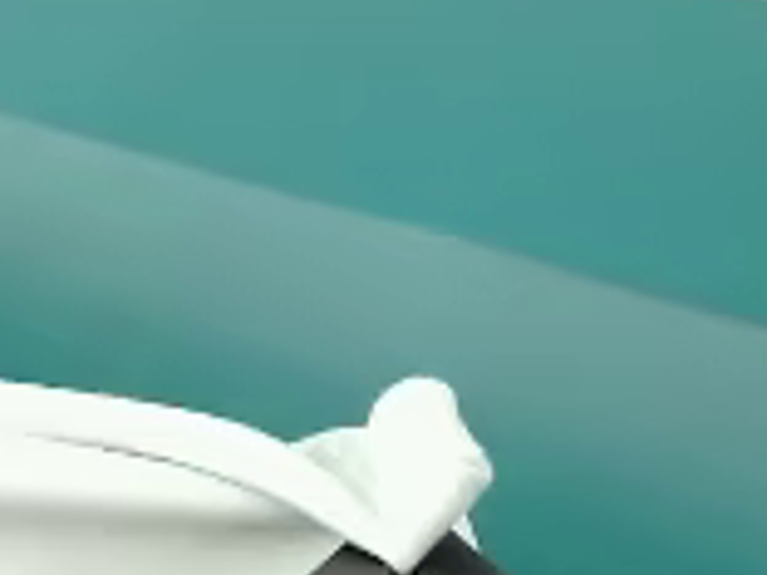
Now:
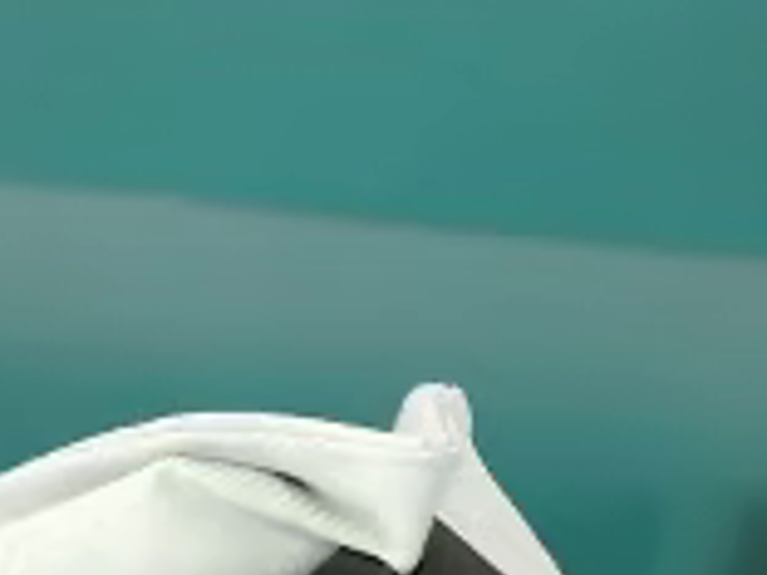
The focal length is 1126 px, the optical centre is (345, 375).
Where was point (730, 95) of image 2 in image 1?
out of view
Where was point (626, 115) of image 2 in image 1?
out of view
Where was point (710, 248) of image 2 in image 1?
out of view
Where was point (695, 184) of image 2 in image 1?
out of view
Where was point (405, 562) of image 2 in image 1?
moved
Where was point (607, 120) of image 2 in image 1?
out of view
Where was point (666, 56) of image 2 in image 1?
out of view
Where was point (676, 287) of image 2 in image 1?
out of view
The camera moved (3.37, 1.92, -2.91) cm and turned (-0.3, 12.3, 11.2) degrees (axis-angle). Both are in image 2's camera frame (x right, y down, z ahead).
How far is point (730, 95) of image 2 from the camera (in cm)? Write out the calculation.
In image 1: out of view, so can't triangulate
Depth by eye ≈ 75.9 cm
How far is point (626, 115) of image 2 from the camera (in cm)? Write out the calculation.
In image 1: out of view, so can't triangulate
Depth by eye ≈ 75.2 cm
